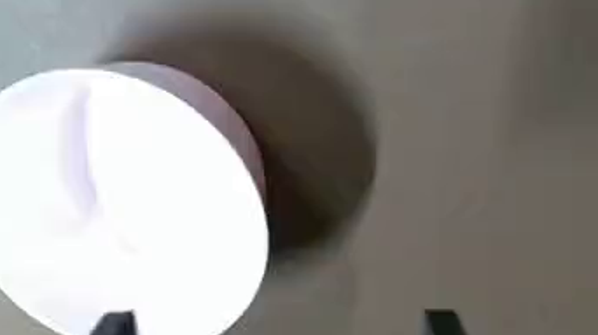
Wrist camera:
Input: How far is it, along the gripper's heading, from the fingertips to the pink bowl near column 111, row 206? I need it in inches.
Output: 5.6 in
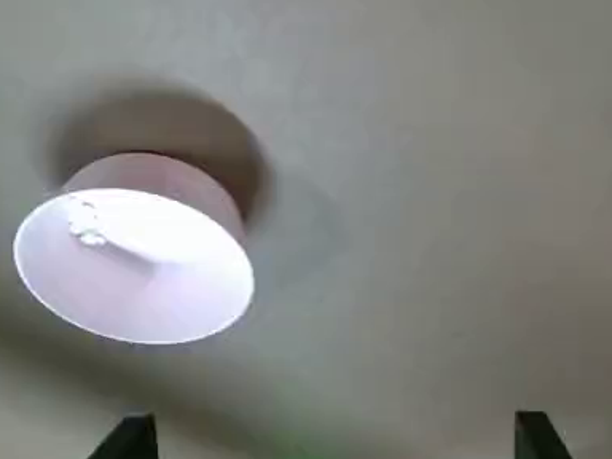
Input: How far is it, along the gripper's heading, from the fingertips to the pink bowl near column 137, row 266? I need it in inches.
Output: 8.3 in
